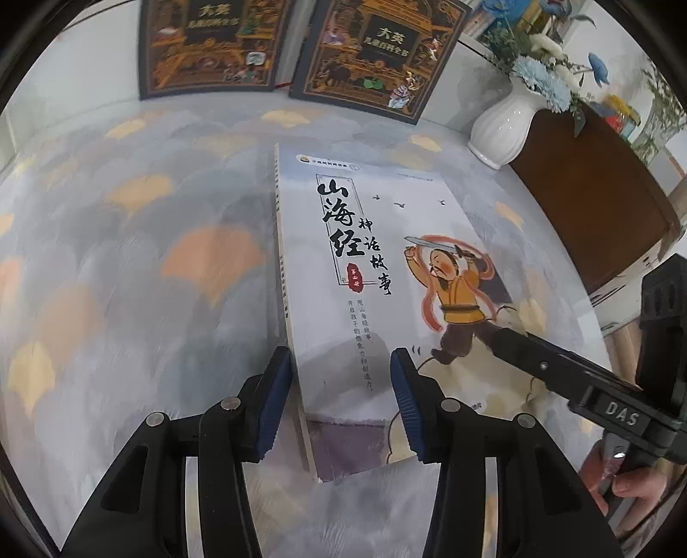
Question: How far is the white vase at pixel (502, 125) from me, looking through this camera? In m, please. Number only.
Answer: 0.302

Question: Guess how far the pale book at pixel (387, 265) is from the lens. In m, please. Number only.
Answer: 0.161

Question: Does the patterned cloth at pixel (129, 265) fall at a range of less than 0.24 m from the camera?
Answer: Yes

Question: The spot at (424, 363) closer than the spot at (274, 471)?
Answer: No

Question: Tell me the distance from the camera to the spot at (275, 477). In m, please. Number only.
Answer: 0.092

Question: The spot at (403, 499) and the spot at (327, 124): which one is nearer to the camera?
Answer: spot at (403, 499)

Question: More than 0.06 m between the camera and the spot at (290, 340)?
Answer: Yes

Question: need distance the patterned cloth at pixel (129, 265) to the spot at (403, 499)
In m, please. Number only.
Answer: 0.197

